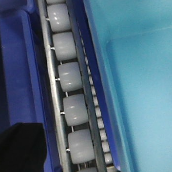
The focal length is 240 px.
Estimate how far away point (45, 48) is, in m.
0.279
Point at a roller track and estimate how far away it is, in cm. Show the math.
Location: (67, 74)
Edges: (49, 82), (89, 75)
Span in pixels = sqrt((89 - 49)^2 + (82 - 75)^2) = 41 px
Physical span ≈ 4.5 cm
Distance = focal length * physical span / span in pixels = 240 * 4.5 / 41 = 26.3 cm
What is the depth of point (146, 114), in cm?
25.1
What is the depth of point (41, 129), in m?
0.104
